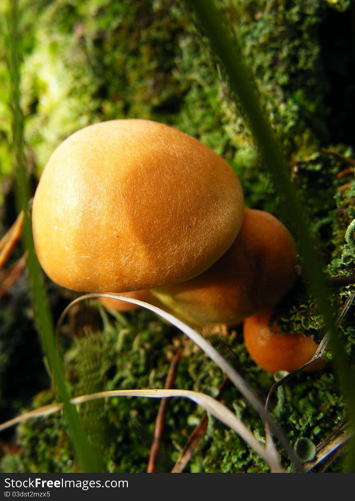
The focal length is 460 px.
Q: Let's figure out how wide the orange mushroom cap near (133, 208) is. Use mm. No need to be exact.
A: approx. 30 millimetres
